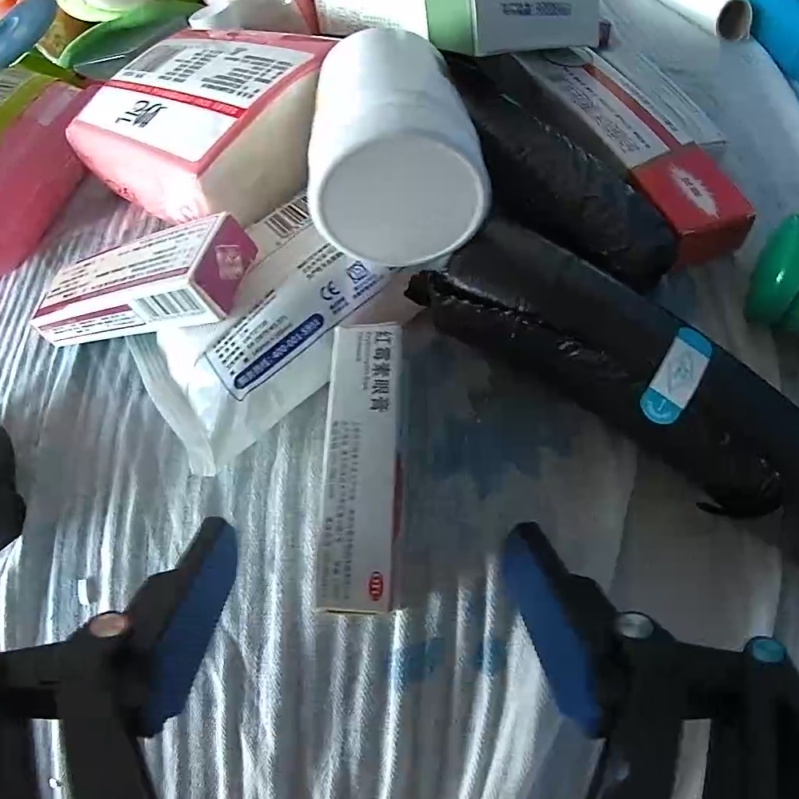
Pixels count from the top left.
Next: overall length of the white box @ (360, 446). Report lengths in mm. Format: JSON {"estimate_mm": 71}
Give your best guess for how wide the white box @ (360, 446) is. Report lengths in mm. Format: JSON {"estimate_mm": 18}
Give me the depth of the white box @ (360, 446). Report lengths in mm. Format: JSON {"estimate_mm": 116}
